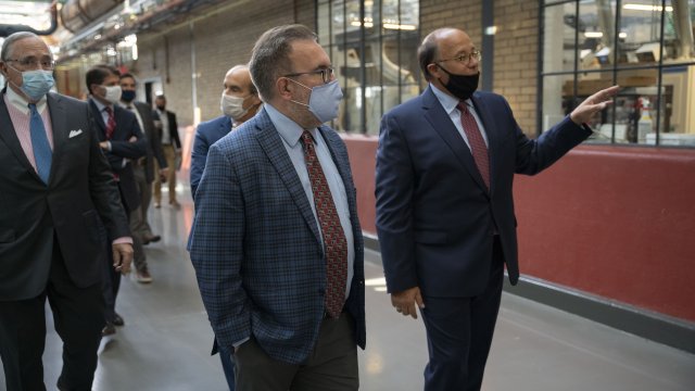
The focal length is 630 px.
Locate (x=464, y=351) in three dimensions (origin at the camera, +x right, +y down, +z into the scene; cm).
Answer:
(49, 66, 266)

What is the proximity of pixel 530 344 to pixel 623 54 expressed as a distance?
2496 mm

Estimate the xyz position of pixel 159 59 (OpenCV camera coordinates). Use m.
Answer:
(-5.01, -3.62, 16.70)

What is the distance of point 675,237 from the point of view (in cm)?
411

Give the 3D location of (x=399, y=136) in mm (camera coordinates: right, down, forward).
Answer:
(220, -253, 2684)

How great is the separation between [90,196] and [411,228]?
5.12 ft

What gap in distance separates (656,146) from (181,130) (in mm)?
12083

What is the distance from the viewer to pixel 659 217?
4.21 meters

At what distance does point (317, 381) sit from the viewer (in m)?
2.10

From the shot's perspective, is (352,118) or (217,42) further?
(217,42)

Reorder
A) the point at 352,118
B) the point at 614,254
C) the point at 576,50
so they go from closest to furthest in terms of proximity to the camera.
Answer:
the point at 614,254 → the point at 576,50 → the point at 352,118

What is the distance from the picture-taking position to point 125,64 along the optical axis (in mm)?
19906

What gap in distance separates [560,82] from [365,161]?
8.52ft

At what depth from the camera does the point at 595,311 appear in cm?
463

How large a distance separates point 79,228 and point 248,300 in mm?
1303

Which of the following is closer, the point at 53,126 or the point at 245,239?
the point at 245,239

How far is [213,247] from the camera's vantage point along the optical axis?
1876mm

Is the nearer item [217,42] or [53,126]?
[53,126]

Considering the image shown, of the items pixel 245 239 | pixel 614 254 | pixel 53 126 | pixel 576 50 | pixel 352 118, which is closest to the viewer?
pixel 245 239

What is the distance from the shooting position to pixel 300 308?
6.37ft

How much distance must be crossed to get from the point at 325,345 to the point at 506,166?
119 cm

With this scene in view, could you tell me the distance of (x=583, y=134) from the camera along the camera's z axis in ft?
8.96

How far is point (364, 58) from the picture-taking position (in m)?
8.57
